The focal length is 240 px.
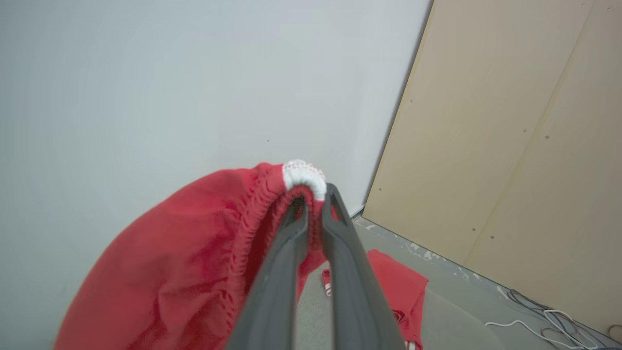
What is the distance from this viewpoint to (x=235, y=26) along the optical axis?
40.4 centimetres

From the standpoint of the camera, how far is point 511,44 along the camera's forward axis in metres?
0.766

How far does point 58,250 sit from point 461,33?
124.6cm

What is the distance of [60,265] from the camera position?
30.9 cm

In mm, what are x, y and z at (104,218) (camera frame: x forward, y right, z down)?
(339, -315, 53)

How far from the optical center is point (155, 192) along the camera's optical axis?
15.46 inches

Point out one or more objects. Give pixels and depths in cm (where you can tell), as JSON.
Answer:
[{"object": "beige panel", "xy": [509, 146], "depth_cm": 83.3}, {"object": "white-trimmed waistband", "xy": [303, 176]}, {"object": "red garment", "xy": [184, 272]}]

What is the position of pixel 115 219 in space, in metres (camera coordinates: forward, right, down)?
(0.354, -0.309, 0.055)

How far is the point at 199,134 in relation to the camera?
16.80 inches

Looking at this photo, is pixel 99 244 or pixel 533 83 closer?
pixel 99 244

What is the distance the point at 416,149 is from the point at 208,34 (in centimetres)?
91.0

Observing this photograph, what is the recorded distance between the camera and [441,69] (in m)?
0.910

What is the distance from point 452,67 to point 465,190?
0.488 metres

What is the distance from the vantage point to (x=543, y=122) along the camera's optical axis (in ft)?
2.518

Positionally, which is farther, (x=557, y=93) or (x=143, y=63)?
(x=557, y=93)

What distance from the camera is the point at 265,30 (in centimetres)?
45.5

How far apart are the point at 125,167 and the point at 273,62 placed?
353 mm

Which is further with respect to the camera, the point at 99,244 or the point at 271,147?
the point at 271,147
